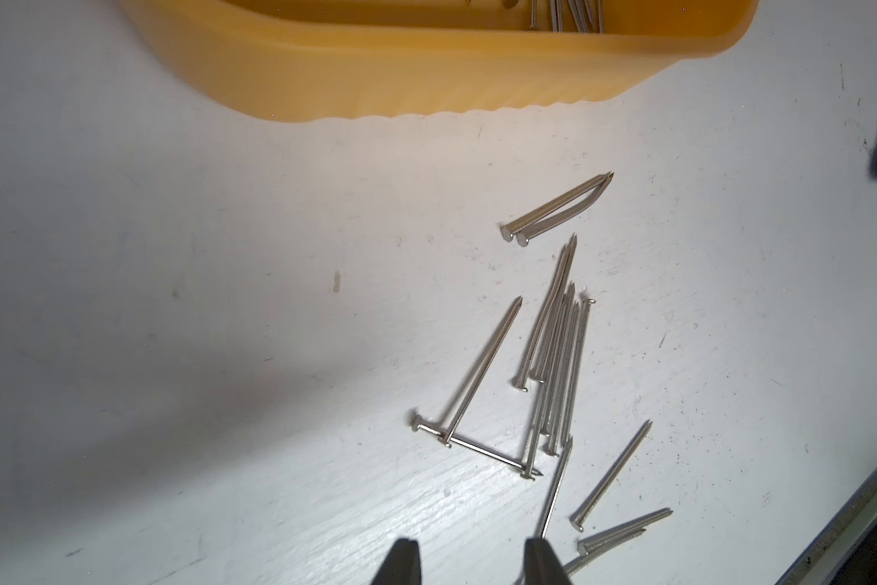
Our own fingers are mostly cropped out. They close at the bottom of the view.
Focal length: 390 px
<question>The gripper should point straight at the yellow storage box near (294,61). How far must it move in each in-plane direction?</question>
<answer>Left 1.7in; up 4.0in</answer>
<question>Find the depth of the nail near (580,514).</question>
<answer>8.0in</answer>
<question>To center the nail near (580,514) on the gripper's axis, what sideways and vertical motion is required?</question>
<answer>Right 2.1in; down 3.2in</answer>
